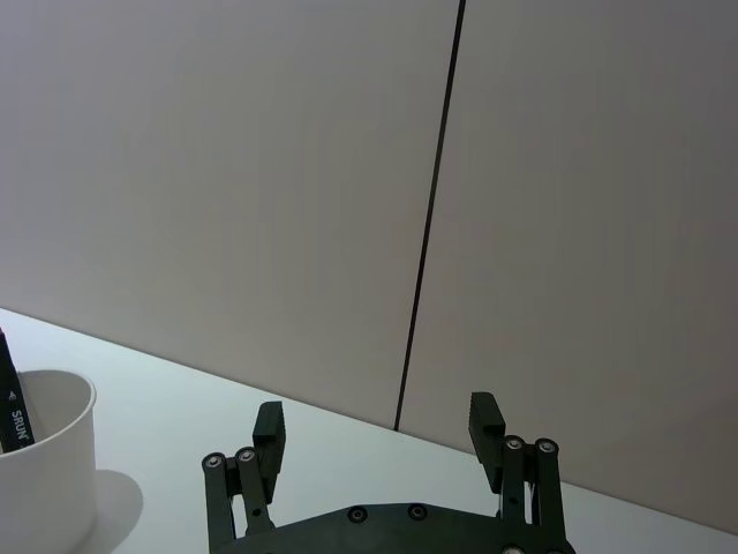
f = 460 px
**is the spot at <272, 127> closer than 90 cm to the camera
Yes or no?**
yes

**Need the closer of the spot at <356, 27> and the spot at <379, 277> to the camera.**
the spot at <356, 27>

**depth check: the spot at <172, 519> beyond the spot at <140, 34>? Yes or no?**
no

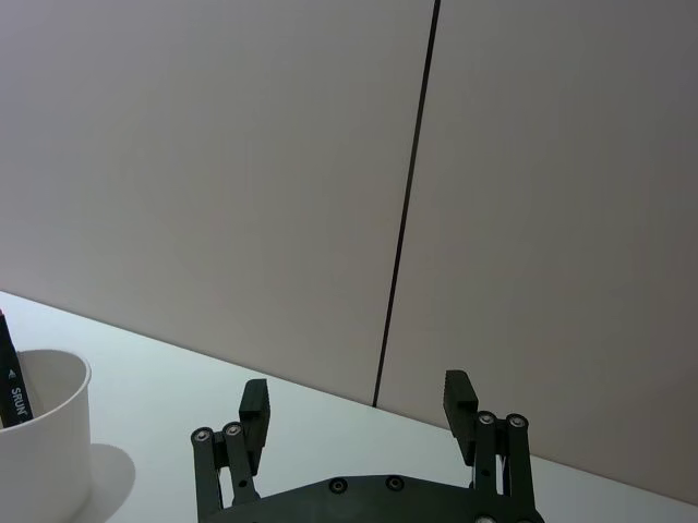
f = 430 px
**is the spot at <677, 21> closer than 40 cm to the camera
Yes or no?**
yes

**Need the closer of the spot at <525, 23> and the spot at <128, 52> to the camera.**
the spot at <525, 23>

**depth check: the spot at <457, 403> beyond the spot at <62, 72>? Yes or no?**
no

